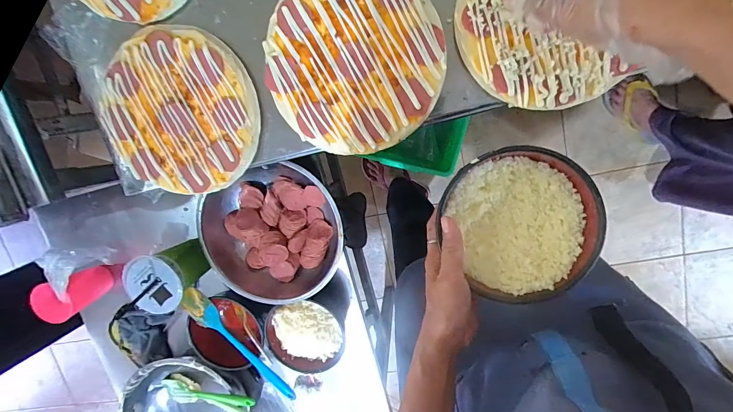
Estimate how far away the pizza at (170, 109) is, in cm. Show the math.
Edge pixels: (177, 24), (178, 194)
Real size ≈ 20.8 cm
Apparent size = √((178 - 177)² + (194 - 24)²) = 170 px
Focal length ≈ 350 px
Depth = focal length × real size / apparent size = 350 × 20.8 / 170 = 42.8 cm
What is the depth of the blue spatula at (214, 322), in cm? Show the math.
Edge pixels: (182, 298), (295, 395)
Real size ≈ 26.1 cm
Apparent size = √((295 - 182)² + (395 - 298)²) = 149 px
Depth = focal length × real size / apparent size = 350 × 26.1 / 149 = 61.3 cm
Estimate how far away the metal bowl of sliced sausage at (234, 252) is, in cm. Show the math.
Edge pixels: (197, 234), (343, 235)
Real size ≈ 24.6 cm
Apparent size = √((343 - 197)² + (235 - 234)²) = 146 px
Depth = focal length × real size / apparent size = 350 × 24.6 / 146 = 59.0 cm
